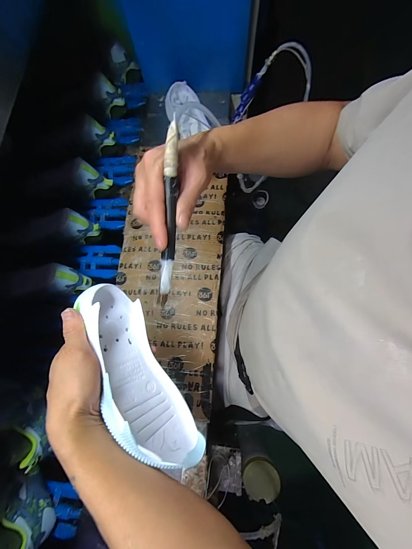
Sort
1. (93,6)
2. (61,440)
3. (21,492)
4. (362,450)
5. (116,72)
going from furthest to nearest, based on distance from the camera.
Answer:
(116,72) > (93,6) > (21,492) > (61,440) > (362,450)

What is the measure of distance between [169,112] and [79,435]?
0.757 m

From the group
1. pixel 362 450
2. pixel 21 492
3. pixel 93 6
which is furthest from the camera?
pixel 93 6

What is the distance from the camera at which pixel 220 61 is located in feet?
2.796

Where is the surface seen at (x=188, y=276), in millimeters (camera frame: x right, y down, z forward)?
(-44, 9, 559)

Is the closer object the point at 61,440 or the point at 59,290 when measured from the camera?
the point at 61,440

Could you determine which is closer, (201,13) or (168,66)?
(201,13)

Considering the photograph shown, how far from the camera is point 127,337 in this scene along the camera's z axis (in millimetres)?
310

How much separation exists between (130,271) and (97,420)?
0.376 m

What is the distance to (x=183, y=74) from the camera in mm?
864

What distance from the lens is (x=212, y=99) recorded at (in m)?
0.690

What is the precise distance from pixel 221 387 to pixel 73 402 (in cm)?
40.6

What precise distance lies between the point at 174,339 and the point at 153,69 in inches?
33.05

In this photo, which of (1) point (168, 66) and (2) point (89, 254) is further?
(1) point (168, 66)

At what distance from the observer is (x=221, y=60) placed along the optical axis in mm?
849

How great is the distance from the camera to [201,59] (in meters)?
0.820

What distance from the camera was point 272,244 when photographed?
590 mm

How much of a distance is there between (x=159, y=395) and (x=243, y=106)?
2.087 ft

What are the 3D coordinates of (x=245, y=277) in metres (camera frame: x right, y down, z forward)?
(0.095, 0.012, 0.595)

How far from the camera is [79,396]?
0.219 meters

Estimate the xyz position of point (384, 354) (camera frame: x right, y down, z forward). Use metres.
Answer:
(0.116, 0.054, 0.159)

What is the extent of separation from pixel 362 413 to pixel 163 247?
0.730 ft

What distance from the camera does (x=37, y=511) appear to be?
41.7 cm
